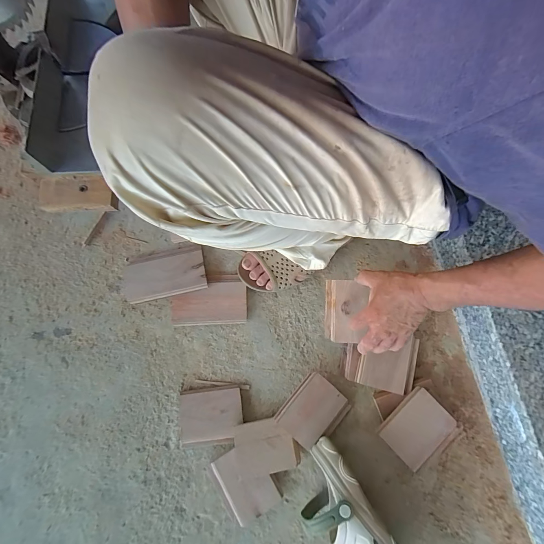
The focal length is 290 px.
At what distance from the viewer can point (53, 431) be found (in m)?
0.544

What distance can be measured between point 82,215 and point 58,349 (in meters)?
0.287

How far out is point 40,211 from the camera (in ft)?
2.115

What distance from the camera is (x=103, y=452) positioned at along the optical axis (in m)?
0.536

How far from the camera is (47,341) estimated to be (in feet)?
1.924

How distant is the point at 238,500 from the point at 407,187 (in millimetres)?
566

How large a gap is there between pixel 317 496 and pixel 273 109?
2.002ft

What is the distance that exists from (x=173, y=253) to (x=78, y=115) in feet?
1.100

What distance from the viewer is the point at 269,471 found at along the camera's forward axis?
513 millimetres

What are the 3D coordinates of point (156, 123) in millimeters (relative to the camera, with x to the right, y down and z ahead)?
(-78, -100, 196)

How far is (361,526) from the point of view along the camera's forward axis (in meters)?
0.428

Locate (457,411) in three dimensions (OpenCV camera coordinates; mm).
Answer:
(351, 264, 549)

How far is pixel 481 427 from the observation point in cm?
54.4

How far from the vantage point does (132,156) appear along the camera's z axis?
20.5cm

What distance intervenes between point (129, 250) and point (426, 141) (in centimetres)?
59.0

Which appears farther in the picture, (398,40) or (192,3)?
(192,3)

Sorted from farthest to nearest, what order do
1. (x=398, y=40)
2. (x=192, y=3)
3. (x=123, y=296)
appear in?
(x=123, y=296) → (x=192, y=3) → (x=398, y=40)

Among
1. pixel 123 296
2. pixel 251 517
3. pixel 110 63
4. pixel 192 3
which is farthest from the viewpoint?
pixel 123 296

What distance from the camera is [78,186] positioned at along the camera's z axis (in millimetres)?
545

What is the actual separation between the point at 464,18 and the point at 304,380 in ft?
1.714

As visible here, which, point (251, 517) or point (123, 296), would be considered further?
point (123, 296)

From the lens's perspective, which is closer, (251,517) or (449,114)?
(449,114)

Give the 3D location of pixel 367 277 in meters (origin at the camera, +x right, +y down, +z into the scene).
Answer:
(0.164, 0.009, 0.495)
